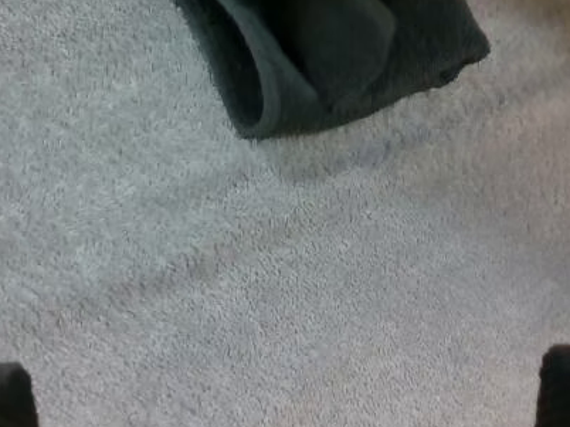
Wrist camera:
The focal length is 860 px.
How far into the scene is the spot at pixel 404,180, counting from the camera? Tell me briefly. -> Looks like 16.3 inches.
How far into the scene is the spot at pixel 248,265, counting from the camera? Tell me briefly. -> Looks like 14.2 inches.
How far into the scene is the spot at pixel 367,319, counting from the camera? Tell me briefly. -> Looks like 15.0 inches.
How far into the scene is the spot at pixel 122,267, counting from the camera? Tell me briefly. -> Looks like 13.1 inches.
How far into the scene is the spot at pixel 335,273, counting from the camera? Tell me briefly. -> Looks like 14.9 inches.
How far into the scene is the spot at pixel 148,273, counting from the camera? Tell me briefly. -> Looks like 13.3 inches.
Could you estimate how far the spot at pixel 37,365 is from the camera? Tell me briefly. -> The camera is 12.1 inches from the spot at pixel 37,365.
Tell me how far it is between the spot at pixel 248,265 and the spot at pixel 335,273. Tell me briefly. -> 1.7 inches or so.
